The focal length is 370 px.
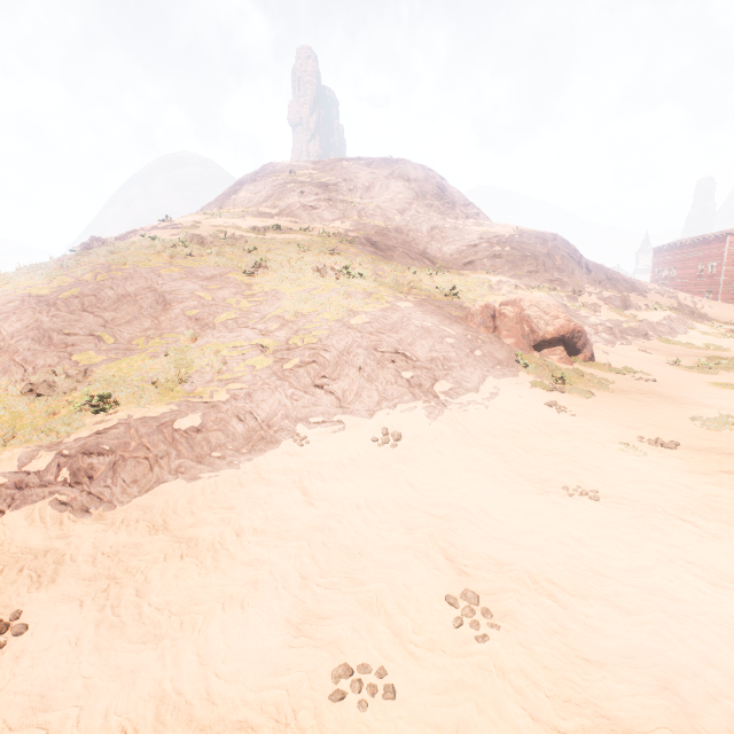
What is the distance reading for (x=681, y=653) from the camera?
12.1 feet

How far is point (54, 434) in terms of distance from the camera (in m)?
6.96

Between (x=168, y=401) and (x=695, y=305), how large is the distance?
53276mm

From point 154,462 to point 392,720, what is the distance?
595cm

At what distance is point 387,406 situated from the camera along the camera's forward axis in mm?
9766

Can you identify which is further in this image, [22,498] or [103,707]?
[22,498]

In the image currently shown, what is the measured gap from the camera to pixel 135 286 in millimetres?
11797

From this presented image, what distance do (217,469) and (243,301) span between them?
22.6 feet

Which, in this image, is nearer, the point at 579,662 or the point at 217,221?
the point at 579,662

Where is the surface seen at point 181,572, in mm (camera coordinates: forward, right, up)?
(4852, -2449, -2721)

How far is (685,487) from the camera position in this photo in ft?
22.0

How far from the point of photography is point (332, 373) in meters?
10.1

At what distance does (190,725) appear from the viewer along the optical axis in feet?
10.3

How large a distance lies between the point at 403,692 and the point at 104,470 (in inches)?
241

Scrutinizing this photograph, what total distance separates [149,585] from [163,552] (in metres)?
0.60

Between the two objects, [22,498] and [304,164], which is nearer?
[22,498]

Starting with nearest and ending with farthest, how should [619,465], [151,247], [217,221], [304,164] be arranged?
[619,465], [151,247], [217,221], [304,164]

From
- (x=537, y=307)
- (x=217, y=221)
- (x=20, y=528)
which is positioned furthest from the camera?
(x=217, y=221)

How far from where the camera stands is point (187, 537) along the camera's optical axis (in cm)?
558

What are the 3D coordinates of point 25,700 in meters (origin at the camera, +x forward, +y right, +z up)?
(3.35, -3.11, -3.04)

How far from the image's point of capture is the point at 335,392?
9.80m

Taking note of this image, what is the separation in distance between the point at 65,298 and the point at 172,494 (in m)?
7.83

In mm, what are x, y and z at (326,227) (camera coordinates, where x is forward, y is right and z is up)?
(31875, -3536, 12103)
